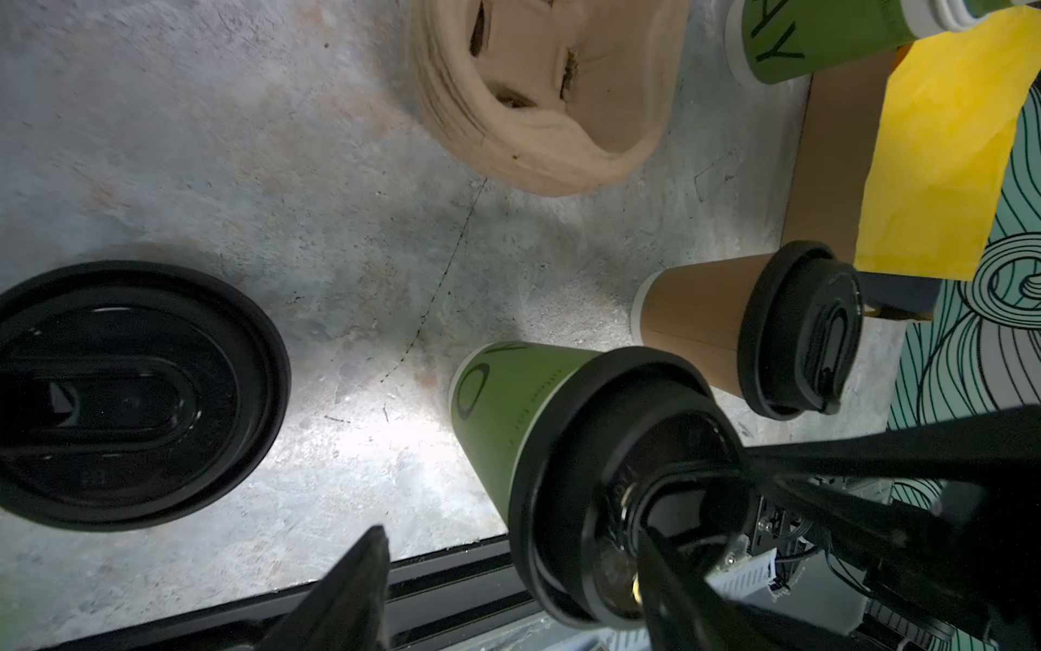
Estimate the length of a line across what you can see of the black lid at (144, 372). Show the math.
Physical span ≈ 8.6 cm
Opposite edges: (144, 262), (144, 526)
Span in the image = 526 − 262 = 264 px
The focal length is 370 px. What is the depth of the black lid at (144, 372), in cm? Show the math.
Depth = focal length × physical span ÷ span in the image = 370 × 8.6 ÷ 264 = 12.1 cm
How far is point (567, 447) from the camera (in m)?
0.103
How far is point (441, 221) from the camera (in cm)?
18.7
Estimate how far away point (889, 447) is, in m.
0.118
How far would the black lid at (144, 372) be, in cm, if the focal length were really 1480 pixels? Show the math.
Depth = focal length × physical span ÷ span in the image = 1480 × 8.6 ÷ 264 = 48.2 cm
